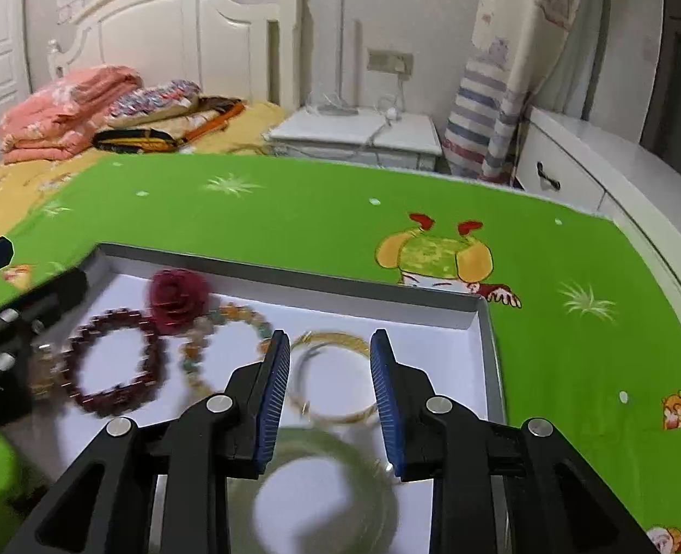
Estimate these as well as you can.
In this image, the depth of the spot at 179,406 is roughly 16cm.
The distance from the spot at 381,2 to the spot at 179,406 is 134cm.
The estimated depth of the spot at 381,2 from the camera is 93cm.
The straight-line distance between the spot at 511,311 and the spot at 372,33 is 122cm.
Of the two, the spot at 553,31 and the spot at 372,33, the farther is the spot at 372,33.
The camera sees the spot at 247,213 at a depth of 31cm.
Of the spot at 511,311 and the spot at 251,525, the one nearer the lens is the spot at 251,525.
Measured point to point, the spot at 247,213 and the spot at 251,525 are 27cm apart.
